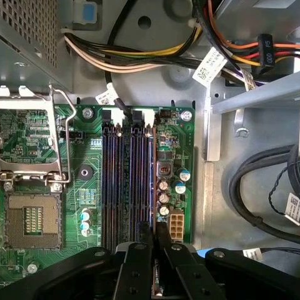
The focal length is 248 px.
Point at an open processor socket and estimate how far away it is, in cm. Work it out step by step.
Location: (29, 215)
Edge pixels: (5, 221), (61, 221)
Size in pixels = 61 - 5 = 56 px
Actual size: about 4.1 cm
Distance from the camera = focal length * actual size / size in pixels = 248 * 4.1 / 56 = 18.2 cm
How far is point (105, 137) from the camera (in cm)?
17.5
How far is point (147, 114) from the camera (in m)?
0.165
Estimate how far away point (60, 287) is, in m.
0.085
